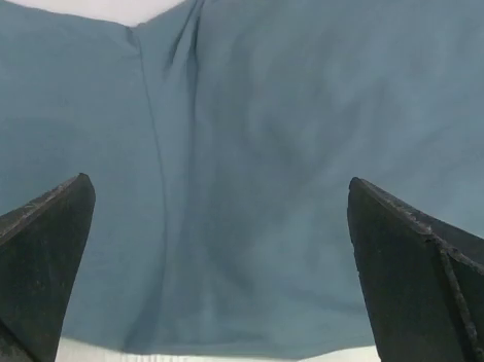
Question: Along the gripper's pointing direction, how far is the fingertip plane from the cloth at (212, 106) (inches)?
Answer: 5.6 inches

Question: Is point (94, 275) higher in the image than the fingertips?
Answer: no

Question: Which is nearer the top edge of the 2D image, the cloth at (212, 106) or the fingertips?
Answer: the cloth at (212, 106)

